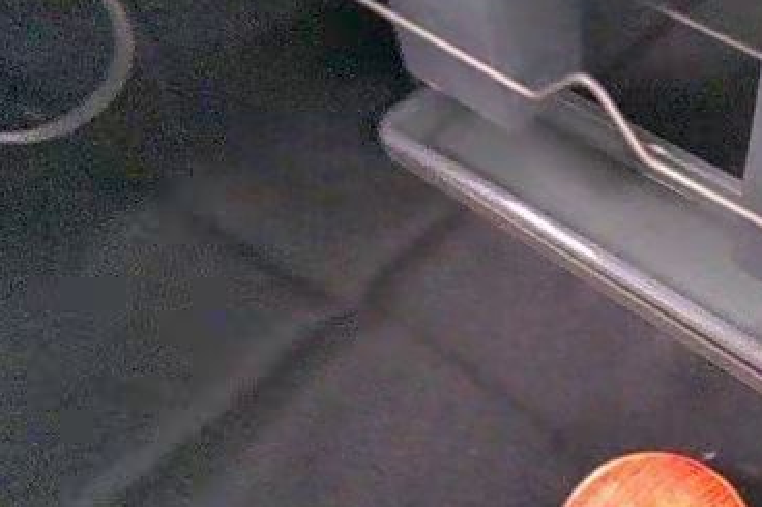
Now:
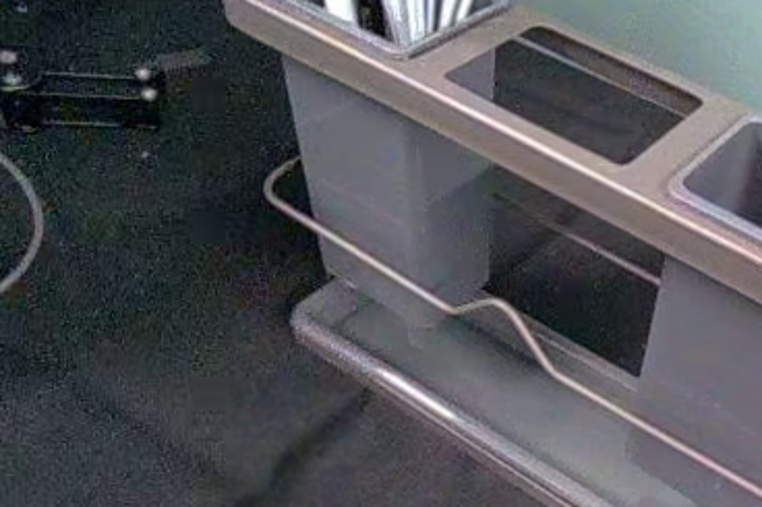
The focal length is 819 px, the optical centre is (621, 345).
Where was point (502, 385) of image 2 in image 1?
[599, 195]
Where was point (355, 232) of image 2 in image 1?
[429, 16]
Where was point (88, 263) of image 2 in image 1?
[179, 85]
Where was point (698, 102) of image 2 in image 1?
out of view
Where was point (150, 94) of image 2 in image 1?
out of view
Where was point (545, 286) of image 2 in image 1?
[648, 91]
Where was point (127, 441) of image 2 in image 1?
[224, 259]
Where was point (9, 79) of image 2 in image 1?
out of view
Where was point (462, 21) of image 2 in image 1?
out of view
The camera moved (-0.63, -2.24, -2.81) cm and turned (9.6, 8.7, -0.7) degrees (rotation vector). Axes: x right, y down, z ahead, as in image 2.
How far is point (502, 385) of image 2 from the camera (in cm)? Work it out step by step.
Same point in image 1: (599, 195)
Lens distortion: small
Corrected for the turn = (599, 195) rotated by (-9.6, -8.7, 0.7) degrees = (475, 332)
Disparity in y = 332 - 385 = -53 px
Pixels from centre = 332 - 345 = -13 px
Depth = (focal length * move down - pixels from centre * move ahead) / disparity = (819 * (-2.24) - (-13) * (-2.81)) / (-53) = (-1834.56 - 36.53) / (-53) = -1871.09 / (-53) = 35.3 cm
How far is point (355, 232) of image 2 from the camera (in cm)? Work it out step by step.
Same point in image 1: (429, 16)
Lens distortion: small
Corrected for the turn = (429, 16) rotated by (-9.6, -8.7, 0.7) degrees = (309, 152)
Disparity in y = 152 - 232 = -80 px
Pixels from centre = 152 - 345 = -193 px
Depth = (focal length * move down - pixels from centre * move ahead) / disparity = (819 * (-2.24) - (-193) * (-2.81)) / (-80) = (-1834.56 - 542.33) / (-80) = -2376.89 / (-80) = 29.7 cm
